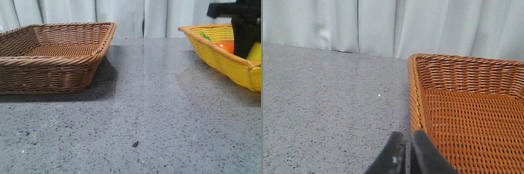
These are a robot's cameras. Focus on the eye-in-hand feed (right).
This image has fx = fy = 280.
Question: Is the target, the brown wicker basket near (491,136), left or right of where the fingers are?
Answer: Right.

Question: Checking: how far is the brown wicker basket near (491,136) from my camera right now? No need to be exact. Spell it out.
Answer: Thirty-eight centimetres.

